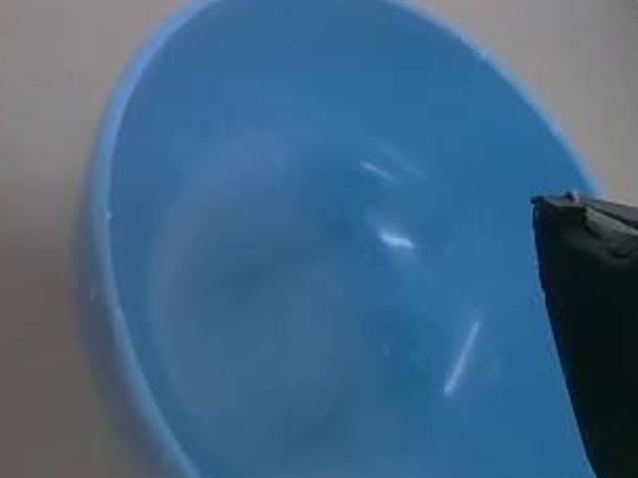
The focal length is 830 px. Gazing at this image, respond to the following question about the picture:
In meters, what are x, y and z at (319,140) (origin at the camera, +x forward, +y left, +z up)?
(0.214, 0.000, 0.025)

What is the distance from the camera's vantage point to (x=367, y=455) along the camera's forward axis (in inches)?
8.01

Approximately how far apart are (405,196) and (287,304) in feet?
0.149

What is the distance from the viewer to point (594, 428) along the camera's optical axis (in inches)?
3.69

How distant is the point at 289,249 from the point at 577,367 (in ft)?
0.392

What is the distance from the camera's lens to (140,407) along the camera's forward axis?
13.0 centimetres

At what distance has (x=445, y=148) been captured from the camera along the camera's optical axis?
0.732ft

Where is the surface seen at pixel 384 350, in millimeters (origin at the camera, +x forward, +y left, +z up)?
(219, -15, -27)

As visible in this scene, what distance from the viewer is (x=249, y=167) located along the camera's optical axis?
206 millimetres

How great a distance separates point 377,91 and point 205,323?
7.3cm

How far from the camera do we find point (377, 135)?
220 mm

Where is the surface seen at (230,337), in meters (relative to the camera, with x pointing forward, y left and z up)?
(0.194, 0.021, -0.022)

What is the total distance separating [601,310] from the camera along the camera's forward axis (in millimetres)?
90

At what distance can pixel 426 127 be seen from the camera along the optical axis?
22.0cm

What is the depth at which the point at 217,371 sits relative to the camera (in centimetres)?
18.9

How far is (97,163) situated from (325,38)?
7.9 centimetres
